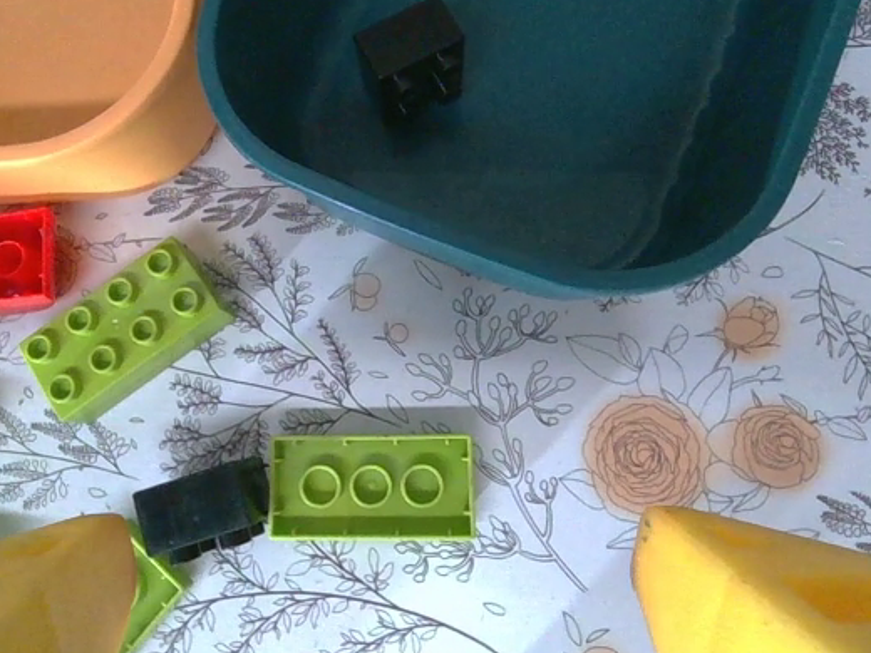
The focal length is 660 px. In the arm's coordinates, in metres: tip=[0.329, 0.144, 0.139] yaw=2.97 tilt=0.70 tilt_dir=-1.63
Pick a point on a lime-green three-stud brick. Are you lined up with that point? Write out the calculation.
Lime-green three-stud brick: at (372, 486)
Going straight down, the gripper lands at: (418, 502)
Error right in the picture ≈ -0.014 m
Error up in the picture ≈ 0.005 m
Picture right, in the arm's axes = (cos(yaw), sin(yaw)) = (cos(2.97), sin(2.97)) = (-0.985, 0.171)
Picture up, in the arm's axes = (-sin(yaw), cos(yaw)) = (-0.171, -0.985)
Move = error right × picture right + error up × picture up = -0.014 × (-0.985, 0.171) + 0.005 × (-0.171, -0.985) = (0.013, -0.007) m
Target = tip + move = (0.329, 0.144) + (0.013, -0.007) = (0.342, 0.137) m
Length of the move = √(0.013² + (-0.007)²) = 0.015 m
Lined up (within 0.02 m)? 0.015 < 0.02, so yes
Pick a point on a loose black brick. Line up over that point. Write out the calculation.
Loose black brick: at (196, 509)
Going straight down, the gripper lands at: (418, 502)
Error right in the picture ≈ -0.063 m
Error up in the picture ≈ 0.000 m
Picture right, in the arm's axes = (cos(yaw), sin(yaw)) = (cos(2.97), sin(2.97)) = (-0.985, 0.171)
Picture up, in the arm's axes = (-sin(yaw), cos(yaw)) = (-0.171, -0.985)
Move = error right × picture right + error up × picture up = -0.063 × (-0.985, 0.171) + 0.000 × (-0.171, -0.985) = (0.062, -0.011) m
Target = tip + move = (0.329, 0.144) + (0.062, -0.011) = (0.391, 0.133) m
Length of the move = √(0.062² + (-0.011)²) = 0.063 m
Already lined up (within 0.02 m)? 0.063 ≥ 0.02, so no
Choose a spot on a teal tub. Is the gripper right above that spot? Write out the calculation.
Teal tub: at (640, 146)
Going straight down, the gripper lands at: (418, 502)
Error right in the picture ≈ 0.083 m
Error up in the picture ≈ 0.118 m
Picture right, in the arm's axes = (cos(yaw), sin(yaw)) = (cos(2.97), sin(2.97)) = (-0.985, 0.171)
Picture up, in the arm's axes = (-sin(yaw), cos(yaw)) = (-0.171, -0.985)
Move = error right × picture right + error up × picture up = 0.083 × (-0.985, 0.171) + 0.118 × (-0.171, -0.985) = (-0.102, -0.102) m
Target = tip + move = (0.329, 0.144) + (-0.102, -0.102) = (0.227, 0.042) m
Length of the move = √((-0.102)² + (-0.102)²) = 0.144 m
Lined up (within 0.02 m)? 0.144 ≥ 0.02, so no
